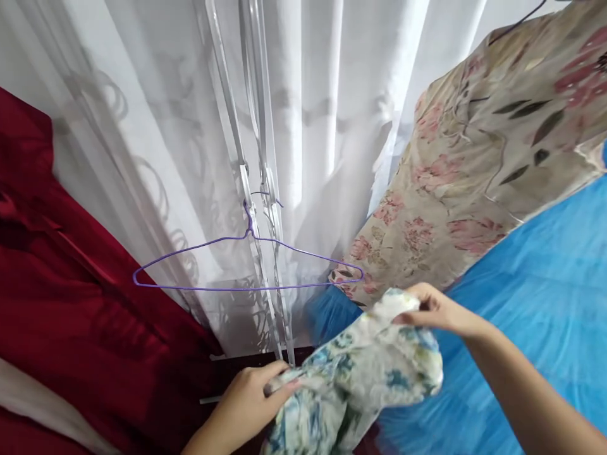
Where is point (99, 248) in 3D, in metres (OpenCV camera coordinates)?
(-0.501, 0.069, 0.444)

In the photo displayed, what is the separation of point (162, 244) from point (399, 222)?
720 millimetres

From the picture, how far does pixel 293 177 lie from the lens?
55.5 cm

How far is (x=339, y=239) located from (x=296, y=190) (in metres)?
0.33

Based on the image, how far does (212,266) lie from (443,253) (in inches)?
27.98

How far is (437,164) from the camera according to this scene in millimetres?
466

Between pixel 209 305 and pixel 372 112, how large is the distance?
3.219ft

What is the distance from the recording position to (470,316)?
27.5 cm

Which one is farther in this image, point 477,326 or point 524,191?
point 524,191

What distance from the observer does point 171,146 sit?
47.9cm

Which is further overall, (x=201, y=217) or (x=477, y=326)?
(x=201, y=217)

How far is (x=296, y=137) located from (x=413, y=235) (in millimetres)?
449

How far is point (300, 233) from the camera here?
0.70 m

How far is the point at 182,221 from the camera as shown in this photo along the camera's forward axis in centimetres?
56.2

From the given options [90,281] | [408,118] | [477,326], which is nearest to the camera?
[477,326]

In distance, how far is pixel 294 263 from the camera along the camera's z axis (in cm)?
76.1

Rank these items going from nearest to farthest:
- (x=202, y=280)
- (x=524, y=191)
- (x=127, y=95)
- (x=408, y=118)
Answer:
(x=524, y=191)
(x=127, y=95)
(x=408, y=118)
(x=202, y=280)

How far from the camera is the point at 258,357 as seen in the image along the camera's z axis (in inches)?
50.04

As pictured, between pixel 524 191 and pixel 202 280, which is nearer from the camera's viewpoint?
pixel 524 191

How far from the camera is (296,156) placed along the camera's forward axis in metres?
0.53

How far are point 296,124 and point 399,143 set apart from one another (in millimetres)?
343

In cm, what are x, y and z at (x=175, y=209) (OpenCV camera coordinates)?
(-36.4, -6.6, 52.9)

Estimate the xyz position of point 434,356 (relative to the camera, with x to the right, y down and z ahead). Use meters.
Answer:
(0.164, 0.217, 0.273)
